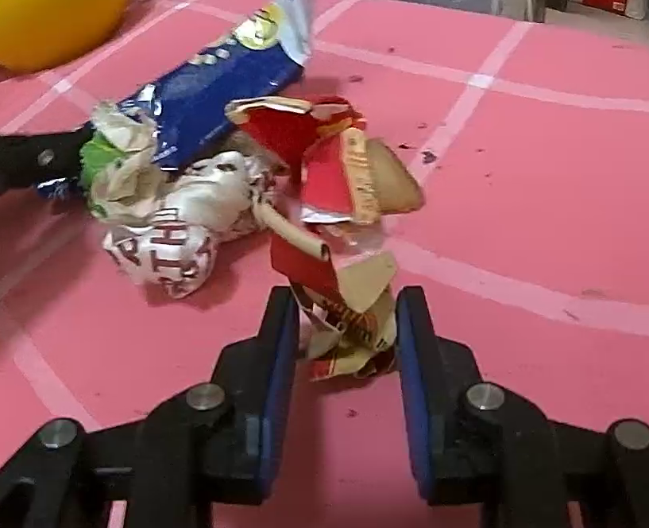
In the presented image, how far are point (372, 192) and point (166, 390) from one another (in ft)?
0.281

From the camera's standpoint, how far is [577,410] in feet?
0.336

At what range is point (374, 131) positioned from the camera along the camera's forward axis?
193 millimetres

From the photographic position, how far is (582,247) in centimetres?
13.3

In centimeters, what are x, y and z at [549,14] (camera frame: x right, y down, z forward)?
(66.0, -70.4, 117.6)

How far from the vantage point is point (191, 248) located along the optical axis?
0.135 meters

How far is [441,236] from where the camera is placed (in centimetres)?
15.2

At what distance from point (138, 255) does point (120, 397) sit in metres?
0.042

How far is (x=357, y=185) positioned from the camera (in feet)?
0.487

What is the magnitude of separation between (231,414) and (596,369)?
8.7cm

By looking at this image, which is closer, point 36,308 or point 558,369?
point 558,369

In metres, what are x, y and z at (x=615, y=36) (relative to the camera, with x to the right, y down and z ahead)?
(0.809, -0.599, 1.064)

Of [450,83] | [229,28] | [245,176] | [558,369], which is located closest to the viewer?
[558,369]

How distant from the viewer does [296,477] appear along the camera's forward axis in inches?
4.33

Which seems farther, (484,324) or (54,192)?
(54,192)

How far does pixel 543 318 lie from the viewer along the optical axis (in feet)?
0.405

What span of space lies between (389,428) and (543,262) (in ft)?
0.218
